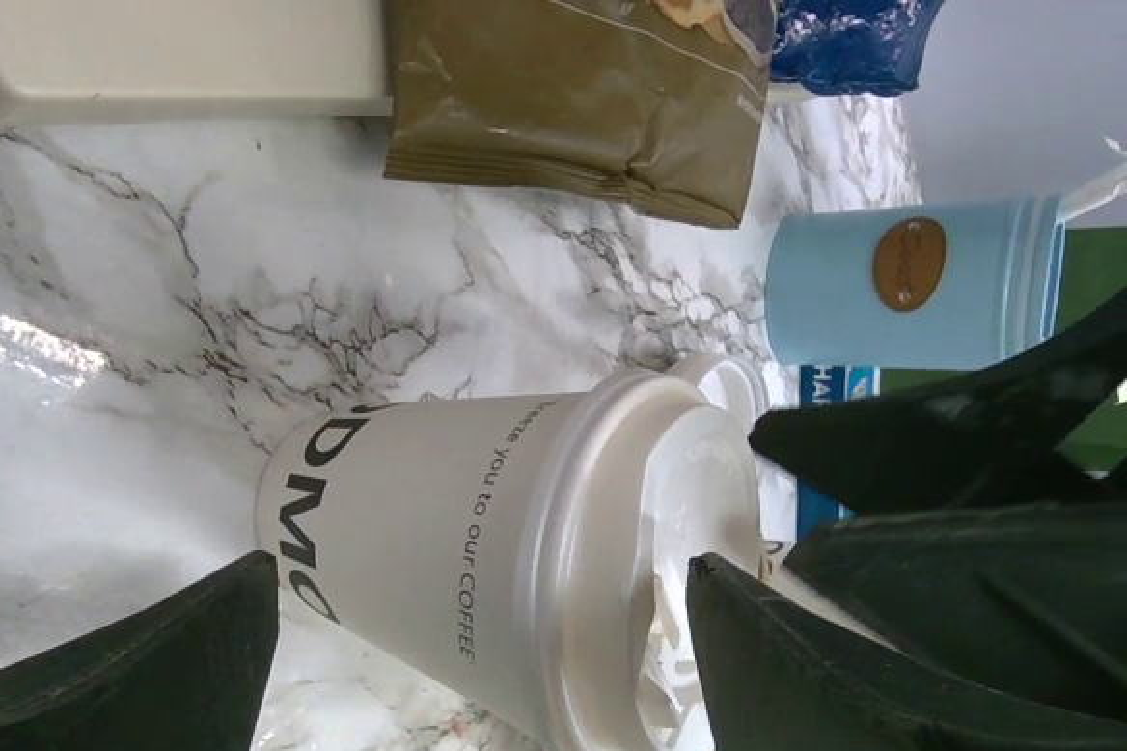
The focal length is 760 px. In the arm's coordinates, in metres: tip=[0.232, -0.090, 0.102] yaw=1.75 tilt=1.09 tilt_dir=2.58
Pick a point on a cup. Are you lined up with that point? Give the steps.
Cup: at (502, 541)
Where the gripper would land if it went straight down: (482, 567)
Gap right in the picture: about -0.007 m, ignoring height (the point only appears right of the landing spot because of the viewpoint)
Gap up in the picture: about 0.008 m
Picture right, in the arm's axes = (cos(yaw), sin(yaw)) = (cos(1.75), sin(1.75)) = (-0.178, 0.984)
Picture up, in the arm's axes = (-sin(yaw), cos(yaw)) = (-0.984, -0.178)
Move = gap right * picture right + gap up * picture up = -0.007 * (-0.178, 0.984) + 0.008 * (-0.984, -0.178) = (-0.007, -0.008) m
Target = tip + move = (0.232, -0.090) + (-0.007, -0.008) = (0.225, -0.098) m
Distance to move = sqrt((-0.007)^2 + (-0.008)^2) = 0.011 m
Lined up (within 0.02 m)? 0.011 < 0.02, so yes
